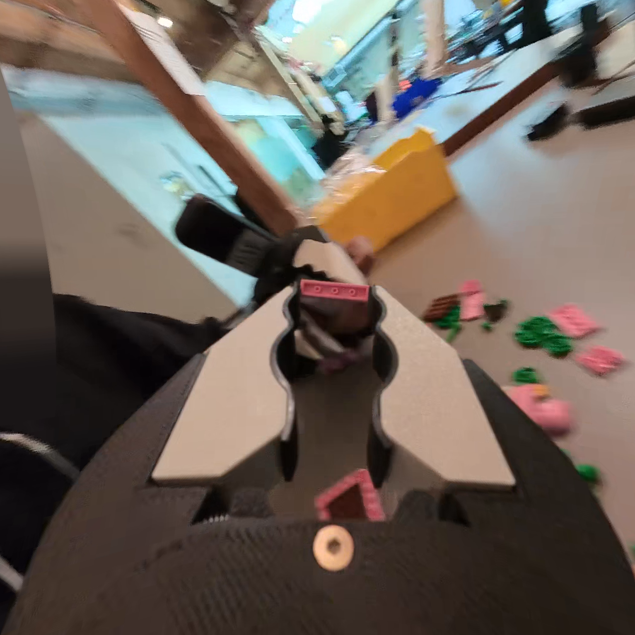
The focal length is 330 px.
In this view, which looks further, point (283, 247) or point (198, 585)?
point (283, 247)

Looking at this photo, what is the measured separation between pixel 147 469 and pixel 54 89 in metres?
5.238

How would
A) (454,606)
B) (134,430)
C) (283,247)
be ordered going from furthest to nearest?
(283,247)
(134,430)
(454,606)

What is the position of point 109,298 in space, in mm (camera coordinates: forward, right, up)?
(3778, -2266, 195)

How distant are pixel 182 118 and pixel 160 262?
2.531 metres

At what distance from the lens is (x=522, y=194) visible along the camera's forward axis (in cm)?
39.1

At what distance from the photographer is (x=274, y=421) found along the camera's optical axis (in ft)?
0.245

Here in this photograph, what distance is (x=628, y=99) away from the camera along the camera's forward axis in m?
0.341

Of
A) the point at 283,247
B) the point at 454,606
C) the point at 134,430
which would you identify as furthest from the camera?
the point at 283,247

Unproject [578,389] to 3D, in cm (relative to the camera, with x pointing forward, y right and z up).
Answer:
(18.4, 15.1, -4.2)

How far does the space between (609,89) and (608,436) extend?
1.500 feet

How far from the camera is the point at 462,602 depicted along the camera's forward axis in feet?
0.143

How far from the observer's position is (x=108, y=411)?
1.121ft

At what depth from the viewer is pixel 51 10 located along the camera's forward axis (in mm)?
3305

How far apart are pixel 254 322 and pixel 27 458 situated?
0.288 m

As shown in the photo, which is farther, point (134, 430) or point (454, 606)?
point (134, 430)

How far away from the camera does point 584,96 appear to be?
47.6cm

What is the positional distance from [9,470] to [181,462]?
296 millimetres

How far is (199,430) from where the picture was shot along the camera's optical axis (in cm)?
7.3

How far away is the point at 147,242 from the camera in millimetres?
3979

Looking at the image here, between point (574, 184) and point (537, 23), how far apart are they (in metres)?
1.431

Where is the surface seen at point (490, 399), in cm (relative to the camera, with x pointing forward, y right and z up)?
(7.7, 4.1, -2.0)
